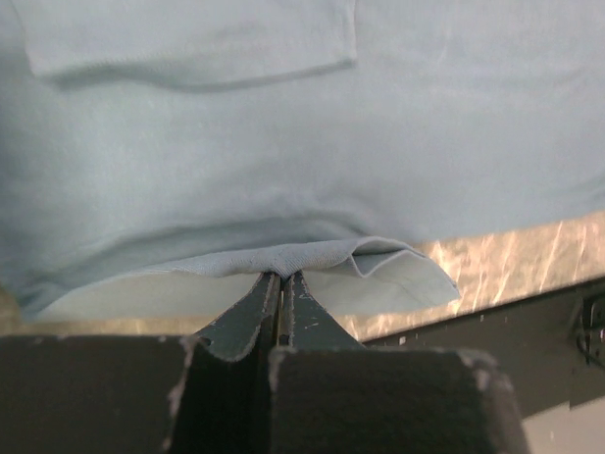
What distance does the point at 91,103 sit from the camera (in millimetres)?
217

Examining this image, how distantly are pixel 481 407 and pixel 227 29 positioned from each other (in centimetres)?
25.1

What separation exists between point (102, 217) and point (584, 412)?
0.48 m

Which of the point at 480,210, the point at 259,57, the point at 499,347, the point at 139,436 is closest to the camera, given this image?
the point at 139,436

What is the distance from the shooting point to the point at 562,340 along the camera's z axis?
36.2 cm

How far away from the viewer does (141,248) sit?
238 millimetres

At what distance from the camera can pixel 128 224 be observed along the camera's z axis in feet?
0.76

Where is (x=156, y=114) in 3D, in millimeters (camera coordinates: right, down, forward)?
(-87, -67, 228)

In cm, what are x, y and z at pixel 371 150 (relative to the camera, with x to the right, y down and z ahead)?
(4.9, -5.5, 27.5)

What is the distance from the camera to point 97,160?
22.2cm

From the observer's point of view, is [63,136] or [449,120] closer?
[63,136]

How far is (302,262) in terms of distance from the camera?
154mm

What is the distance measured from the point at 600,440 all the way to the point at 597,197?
0.26m

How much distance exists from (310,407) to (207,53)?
242 mm

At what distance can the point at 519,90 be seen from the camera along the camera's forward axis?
0.31 meters

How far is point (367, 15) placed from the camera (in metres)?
0.26

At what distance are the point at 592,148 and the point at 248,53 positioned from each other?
1.025ft

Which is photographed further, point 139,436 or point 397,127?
point 397,127

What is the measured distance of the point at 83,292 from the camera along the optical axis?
8.63 inches

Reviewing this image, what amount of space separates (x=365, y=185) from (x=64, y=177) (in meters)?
0.19

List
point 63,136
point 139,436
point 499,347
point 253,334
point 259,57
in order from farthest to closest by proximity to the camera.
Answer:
point 499,347 > point 259,57 > point 63,136 > point 253,334 > point 139,436

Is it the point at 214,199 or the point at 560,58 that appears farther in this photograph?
the point at 560,58

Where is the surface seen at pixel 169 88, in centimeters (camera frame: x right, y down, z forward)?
(-8.0, -8.3, 22.8)
